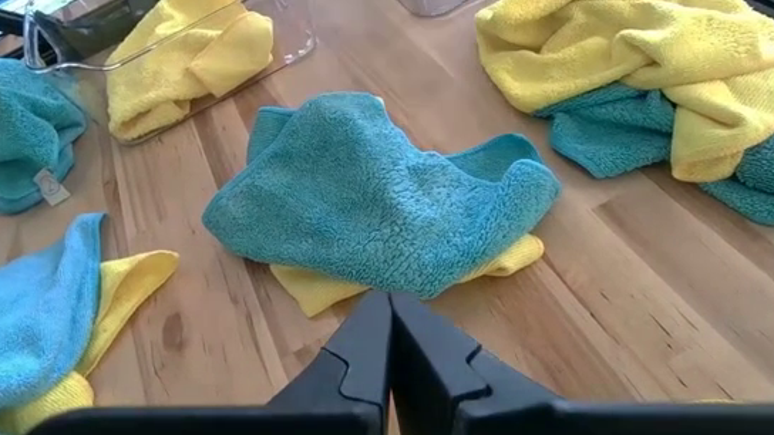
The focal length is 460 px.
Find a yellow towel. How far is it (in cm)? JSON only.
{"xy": [215, 53], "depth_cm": 44.4}
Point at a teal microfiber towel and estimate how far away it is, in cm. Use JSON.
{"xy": [350, 206], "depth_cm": 29.1}
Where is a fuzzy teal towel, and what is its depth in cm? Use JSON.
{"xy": [613, 122], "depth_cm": 31.3}
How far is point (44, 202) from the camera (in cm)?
44.8
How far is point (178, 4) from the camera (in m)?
0.493
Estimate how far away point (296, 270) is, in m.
0.309
